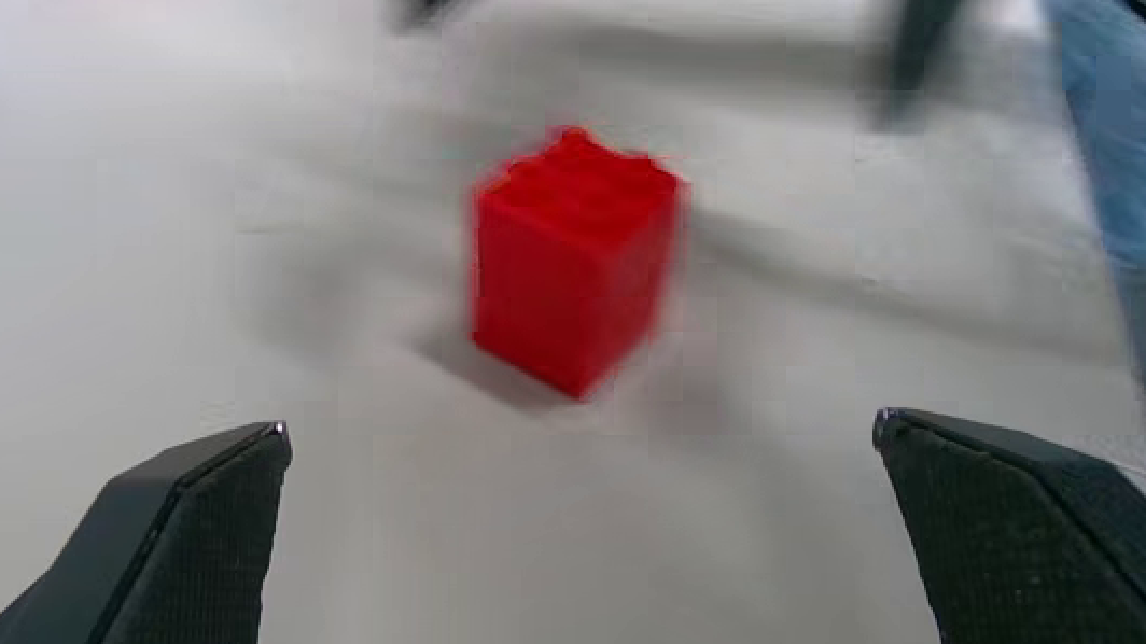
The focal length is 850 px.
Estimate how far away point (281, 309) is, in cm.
19.0
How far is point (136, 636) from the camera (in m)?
0.06
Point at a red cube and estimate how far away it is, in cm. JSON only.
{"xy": [574, 266], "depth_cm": 15.1}
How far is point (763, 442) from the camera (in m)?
0.17
